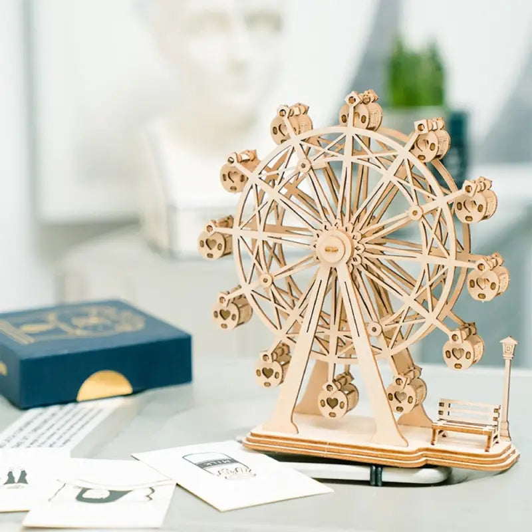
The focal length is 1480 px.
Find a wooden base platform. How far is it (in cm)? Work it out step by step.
Pixel: (368, 451)
Opposite edges: (249, 433), (518, 457)
Span in the image = √((518 - 249)² + (457 - 433)²) = 270 px
Real span ≈ 19.4 cm
Distance from the camera = focal length × real span / span in the image = 1480 × 19.4 / 270 = 106.3 cm
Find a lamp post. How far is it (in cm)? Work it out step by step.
Pixel: (506, 395)
Opposite edges: (503, 439), (509, 336)
Span in the image = √((509 - 503)² + (439 - 336)²) = 103 px
Real span ≈ 7.4 cm
Distance from the camera = focal length × real span / span in the image = 1480 × 7.4 / 103 = 106.3 cm
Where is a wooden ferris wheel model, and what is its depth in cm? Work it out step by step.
Pixel: (356, 282)
Opposite edges: (345, 98), (382, 463)
Span in the image = √((382 - 345)² + (463 - 98)²) = 367 px
Real span ≈ 26.6 cm
Distance from the camera = focal length × real span / span in the image = 1480 × 26.6 / 367 = 107.3 cm
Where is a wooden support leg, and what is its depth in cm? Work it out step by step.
Pixel: (368, 365)
Opposite edges: (339, 265), (391, 443)
Span in the image = √((391 - 339)² + (443 - 265)²) = 185 px
Real span ≈ 13.3 cm
Distance from the camera = focal length × real span / span in the image = 1480 × 13.3 / 185 = 106.4 cm
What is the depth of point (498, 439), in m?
1.061
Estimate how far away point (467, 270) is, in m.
1.046
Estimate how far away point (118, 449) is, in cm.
111.0
